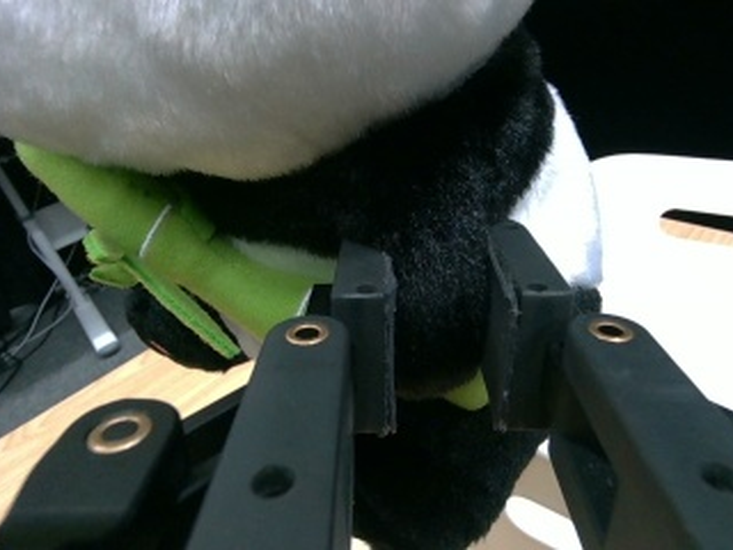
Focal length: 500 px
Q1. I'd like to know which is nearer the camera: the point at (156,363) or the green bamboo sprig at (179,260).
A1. The green bamboo sprig at (179,260).

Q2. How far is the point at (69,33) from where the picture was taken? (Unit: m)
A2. About 0.090 meters.

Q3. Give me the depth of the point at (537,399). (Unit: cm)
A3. About 8.4 centimeters.

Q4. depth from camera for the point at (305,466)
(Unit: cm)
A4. About 5.2 centimeters.

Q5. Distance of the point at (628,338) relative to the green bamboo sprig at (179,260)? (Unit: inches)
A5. About 3.4 inches.

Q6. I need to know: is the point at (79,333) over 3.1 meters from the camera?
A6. No.

